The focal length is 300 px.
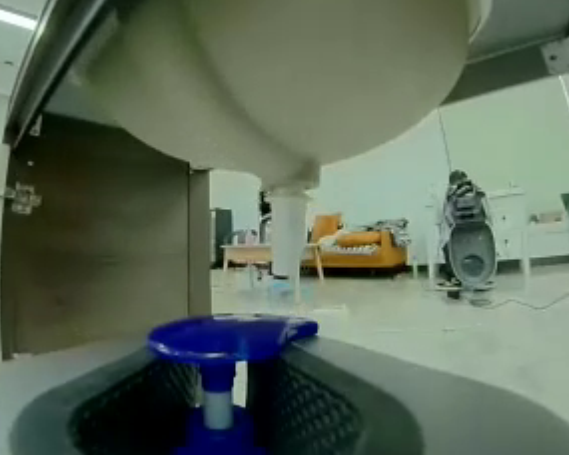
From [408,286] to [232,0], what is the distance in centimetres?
305.1

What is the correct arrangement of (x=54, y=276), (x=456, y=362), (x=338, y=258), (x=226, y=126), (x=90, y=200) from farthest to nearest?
(x=338, y=258), (x=456, y=362), (x=90, y=200), (x=54, y=276), (x=226, y=126)

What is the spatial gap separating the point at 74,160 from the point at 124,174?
0.353ft

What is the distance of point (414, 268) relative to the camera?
346.5 centimetres

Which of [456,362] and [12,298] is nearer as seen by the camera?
[12,298]

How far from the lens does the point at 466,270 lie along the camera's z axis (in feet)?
7.144

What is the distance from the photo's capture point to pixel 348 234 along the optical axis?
143.61 inches

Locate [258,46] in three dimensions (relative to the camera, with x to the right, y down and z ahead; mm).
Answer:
(-15, -130, 194)

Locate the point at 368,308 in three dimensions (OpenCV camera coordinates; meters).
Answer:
(0.601, 0.578, 2.174)

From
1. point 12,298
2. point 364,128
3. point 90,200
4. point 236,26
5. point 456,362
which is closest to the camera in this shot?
point 236,26

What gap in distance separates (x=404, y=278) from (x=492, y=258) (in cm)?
132.4

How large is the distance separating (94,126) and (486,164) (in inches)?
161.75

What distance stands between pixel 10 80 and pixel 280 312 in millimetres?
4702

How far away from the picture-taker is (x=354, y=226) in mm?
4004

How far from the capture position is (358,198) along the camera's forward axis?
4266 mm

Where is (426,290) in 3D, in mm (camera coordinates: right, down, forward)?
(1234, 560, 2605)

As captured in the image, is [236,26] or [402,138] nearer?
[236,26]

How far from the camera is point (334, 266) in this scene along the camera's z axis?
3697mm

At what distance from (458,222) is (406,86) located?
7.592 ft

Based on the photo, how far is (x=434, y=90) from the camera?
27.4cm

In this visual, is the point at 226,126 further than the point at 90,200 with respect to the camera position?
No

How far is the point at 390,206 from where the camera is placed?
4.024 metres

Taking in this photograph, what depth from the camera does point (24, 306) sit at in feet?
1.249
